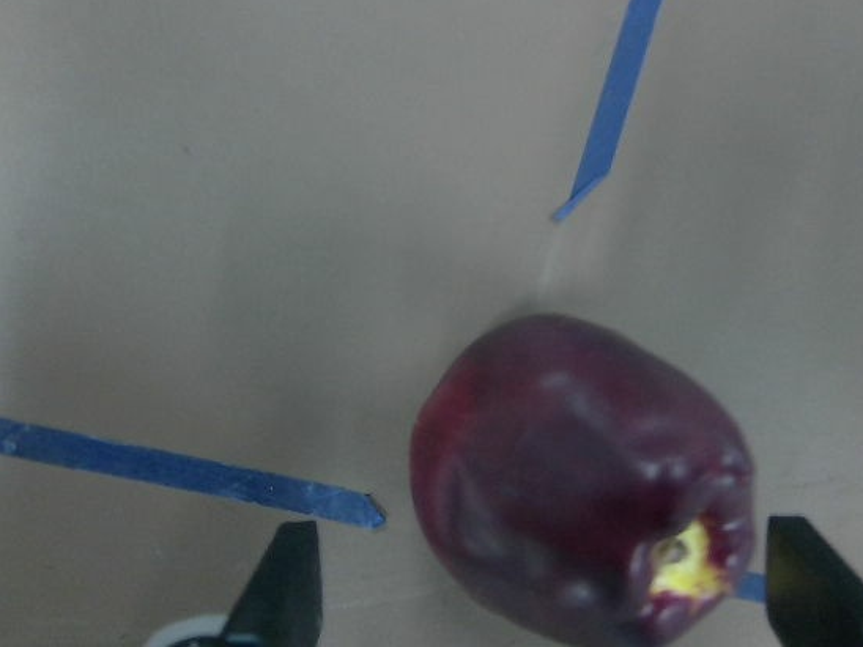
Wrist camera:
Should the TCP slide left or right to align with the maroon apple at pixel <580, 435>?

I'm going with right.

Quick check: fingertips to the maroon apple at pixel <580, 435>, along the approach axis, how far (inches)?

Estimated 1.1 in.

